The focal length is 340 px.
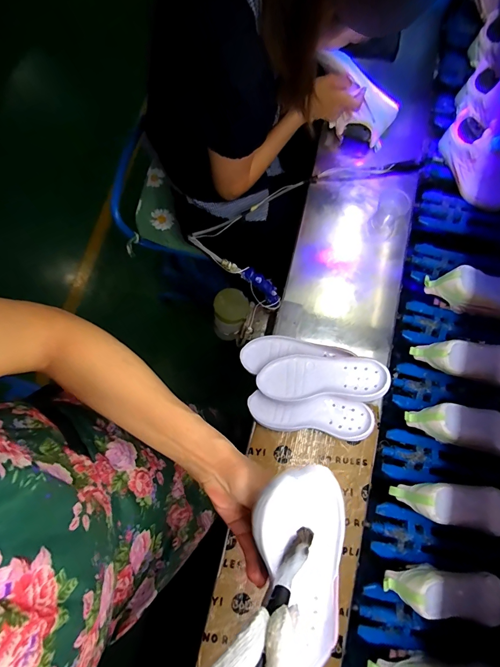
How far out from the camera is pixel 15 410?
33.5 cm

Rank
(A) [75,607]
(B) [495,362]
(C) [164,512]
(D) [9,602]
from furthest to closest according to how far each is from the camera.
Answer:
(B) [495,362] > (C) [164,512] > (A) [75,607] > (D) [9,602]

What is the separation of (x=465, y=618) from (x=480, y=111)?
99.8 centimetres

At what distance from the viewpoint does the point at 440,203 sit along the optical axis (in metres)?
0.762

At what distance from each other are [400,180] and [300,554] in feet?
2.482

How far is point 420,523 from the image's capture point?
61.0 cm

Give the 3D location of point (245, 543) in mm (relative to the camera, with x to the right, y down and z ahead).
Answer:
(-5, 219, 343)

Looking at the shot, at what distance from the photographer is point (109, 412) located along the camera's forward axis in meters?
0.355

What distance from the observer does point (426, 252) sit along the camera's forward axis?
746 millimetres

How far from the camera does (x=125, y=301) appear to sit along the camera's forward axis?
1.448m

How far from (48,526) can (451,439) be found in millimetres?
622

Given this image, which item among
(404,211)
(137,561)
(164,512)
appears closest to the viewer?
(137,561)

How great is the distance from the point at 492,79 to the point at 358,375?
70.8 cm

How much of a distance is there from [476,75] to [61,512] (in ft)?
3.408

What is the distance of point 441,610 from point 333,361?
1.431ft

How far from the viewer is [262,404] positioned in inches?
24.40

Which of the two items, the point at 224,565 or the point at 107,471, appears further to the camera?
the point at 224,565

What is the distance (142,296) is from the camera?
1.443m

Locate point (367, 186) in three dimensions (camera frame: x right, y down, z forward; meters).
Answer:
(0.268, -0.332, 0.780)

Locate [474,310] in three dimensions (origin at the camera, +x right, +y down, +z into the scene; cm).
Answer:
(46.9, -4.6, 68.9)

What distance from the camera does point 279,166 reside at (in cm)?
85.1

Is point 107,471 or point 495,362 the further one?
point 495,362
